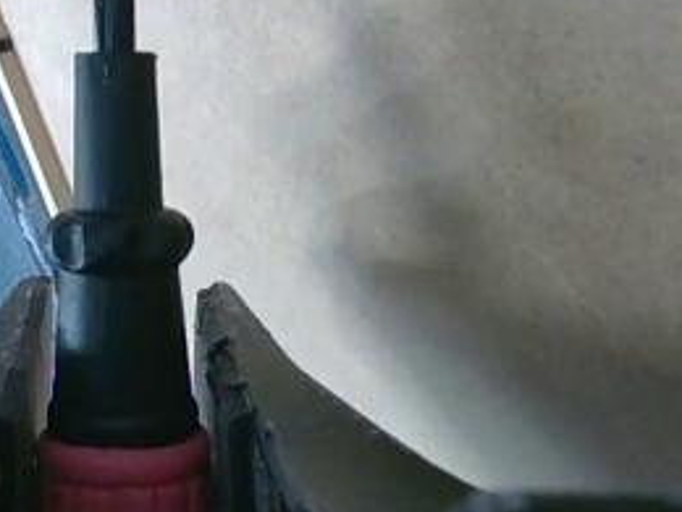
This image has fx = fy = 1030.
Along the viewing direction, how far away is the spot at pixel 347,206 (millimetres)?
135 mm
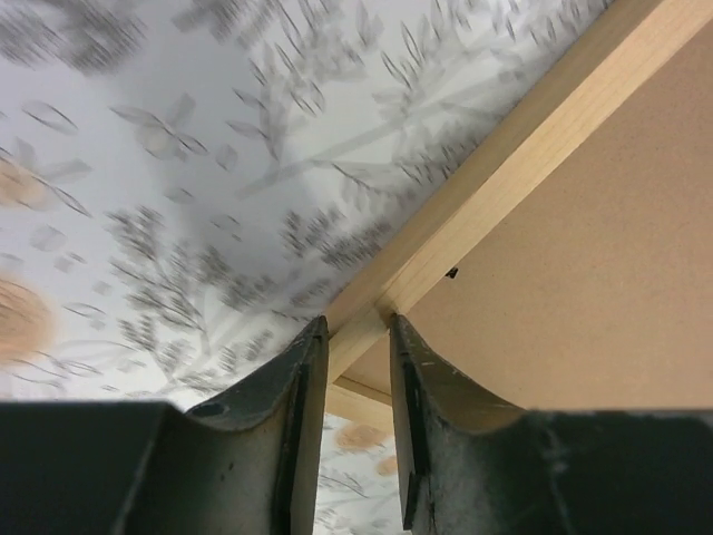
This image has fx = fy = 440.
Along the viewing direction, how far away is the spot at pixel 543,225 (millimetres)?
150 mm
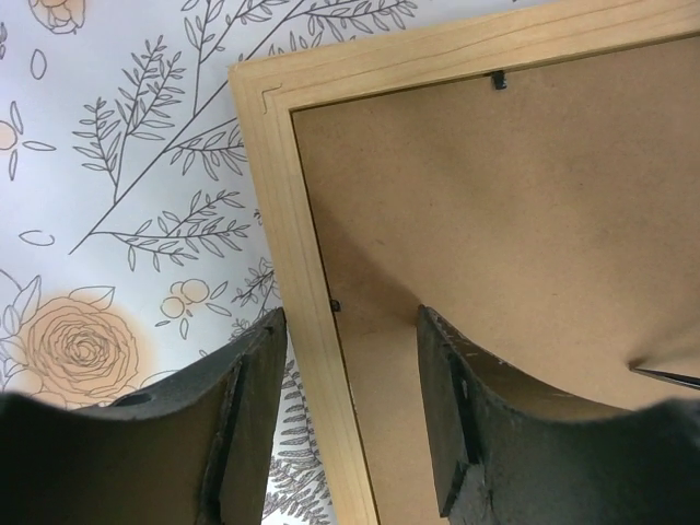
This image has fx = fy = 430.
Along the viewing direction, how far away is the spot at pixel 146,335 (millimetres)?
156 mm
